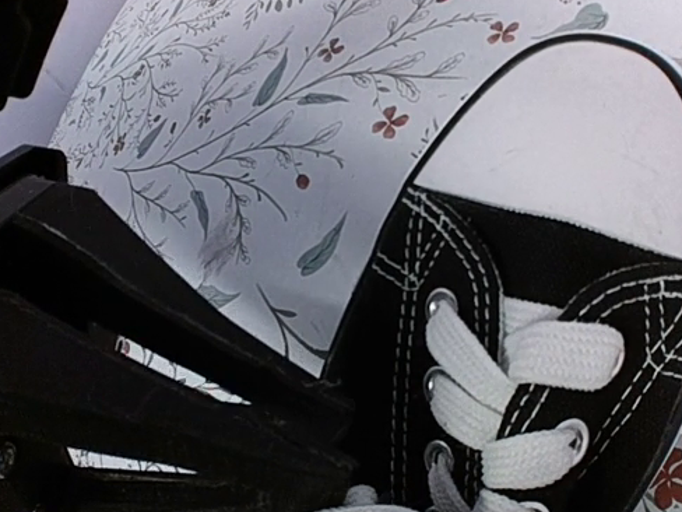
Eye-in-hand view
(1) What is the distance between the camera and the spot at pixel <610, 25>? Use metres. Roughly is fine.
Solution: Roughly 0.13 metres.
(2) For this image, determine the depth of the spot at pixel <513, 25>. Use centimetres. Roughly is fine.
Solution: Somewhere near 15 centimetres.
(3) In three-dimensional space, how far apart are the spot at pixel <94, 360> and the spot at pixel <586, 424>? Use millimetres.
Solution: They're about 81 millimetres apart.
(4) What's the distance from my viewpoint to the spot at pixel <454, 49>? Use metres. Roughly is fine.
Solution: Maybe 0.17 metres.
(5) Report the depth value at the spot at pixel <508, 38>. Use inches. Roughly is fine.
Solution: Approximately 6 inches.
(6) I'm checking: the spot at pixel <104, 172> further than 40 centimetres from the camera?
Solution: No
